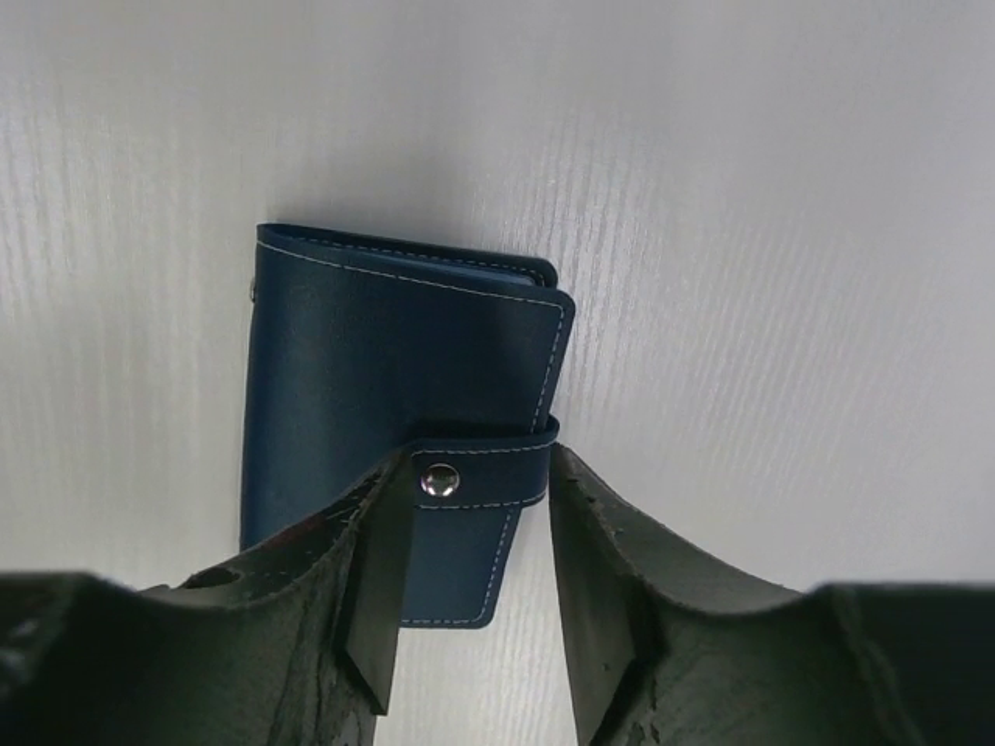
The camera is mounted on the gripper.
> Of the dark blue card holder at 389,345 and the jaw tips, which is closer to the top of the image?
the dark blue card holder at 389,345
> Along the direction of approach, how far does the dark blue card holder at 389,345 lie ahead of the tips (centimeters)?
1.8
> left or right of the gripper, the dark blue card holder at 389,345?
left
